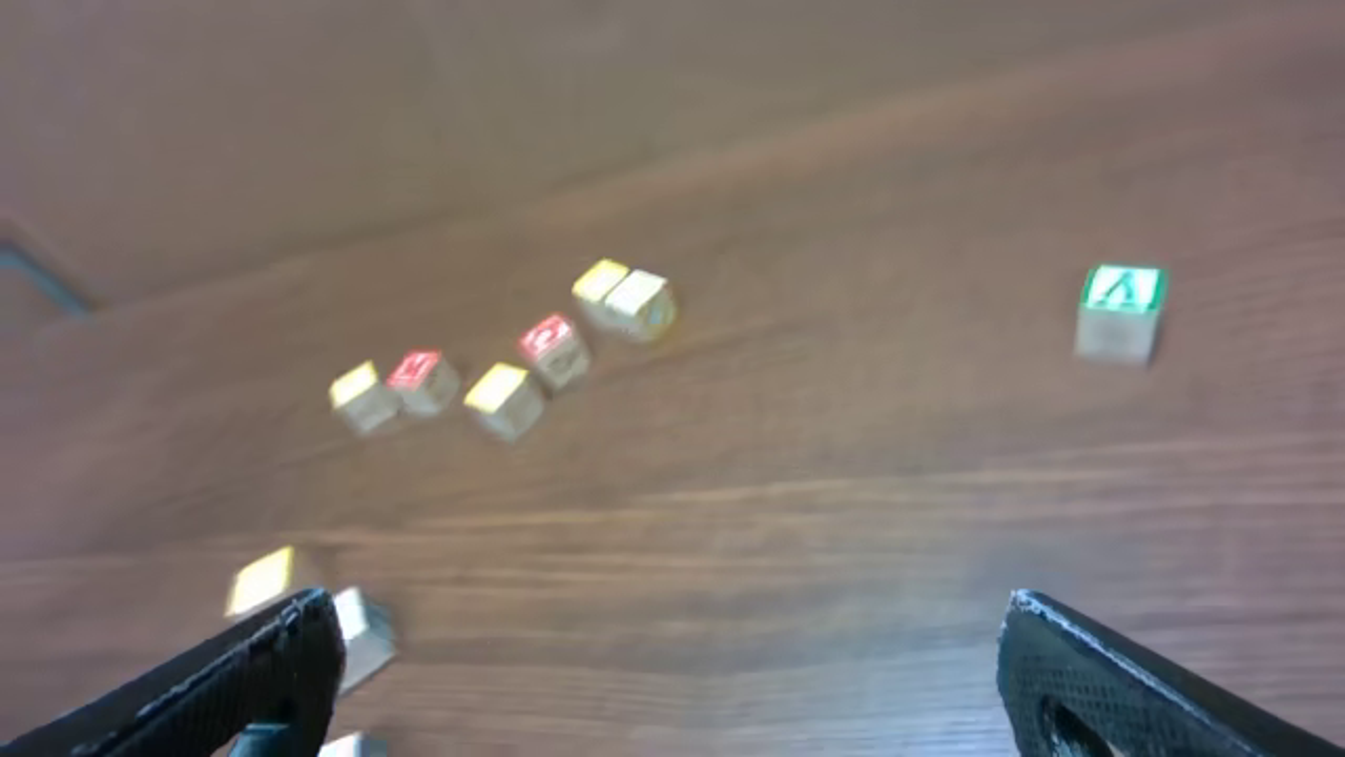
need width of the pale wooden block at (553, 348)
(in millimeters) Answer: About 35 millimeters.
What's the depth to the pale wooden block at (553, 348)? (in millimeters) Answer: About 421 millimeters.
